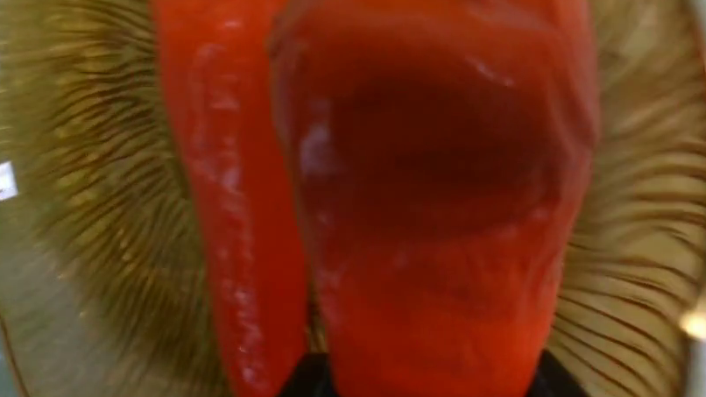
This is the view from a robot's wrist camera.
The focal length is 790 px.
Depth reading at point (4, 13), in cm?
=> 24.7
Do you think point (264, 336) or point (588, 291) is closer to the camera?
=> point (588, 291)
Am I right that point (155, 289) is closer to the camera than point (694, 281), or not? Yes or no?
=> No
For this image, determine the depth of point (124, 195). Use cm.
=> 26.3
